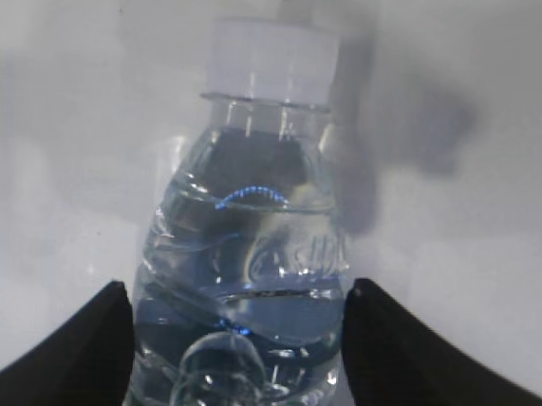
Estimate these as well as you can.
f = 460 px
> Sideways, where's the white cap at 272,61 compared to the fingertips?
It's 0.013 metres right.
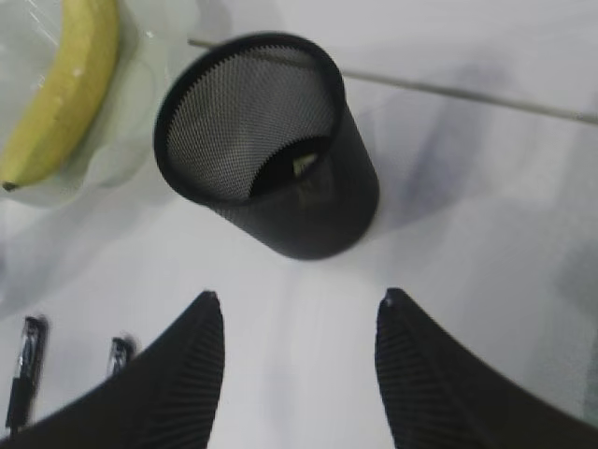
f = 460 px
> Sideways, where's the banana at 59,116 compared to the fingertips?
It's 0.159 metres left.
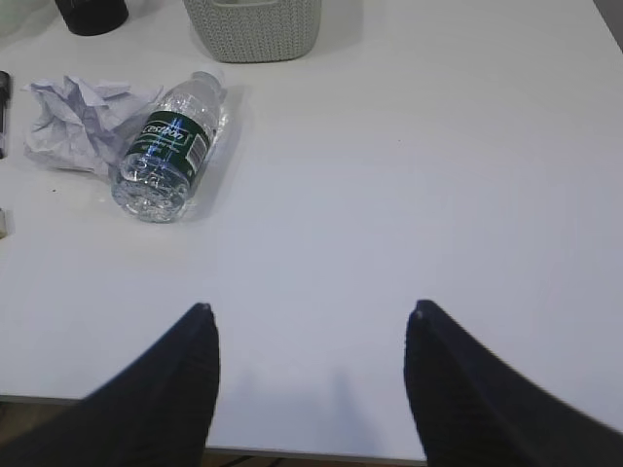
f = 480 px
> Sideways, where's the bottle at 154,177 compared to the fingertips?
It's 0.119 metres left.
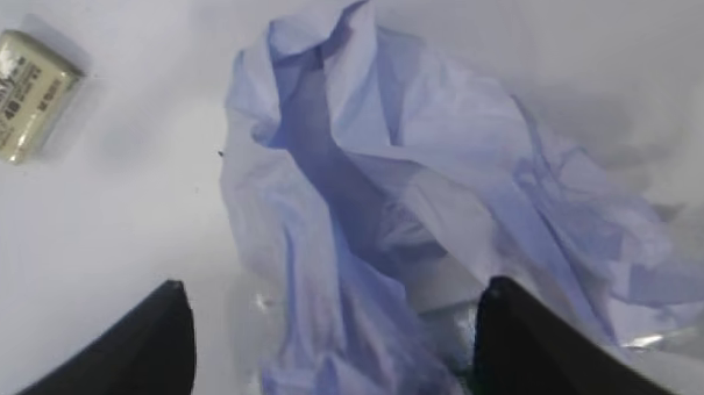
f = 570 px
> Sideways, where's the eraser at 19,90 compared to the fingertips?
It's 0.087 metres left.
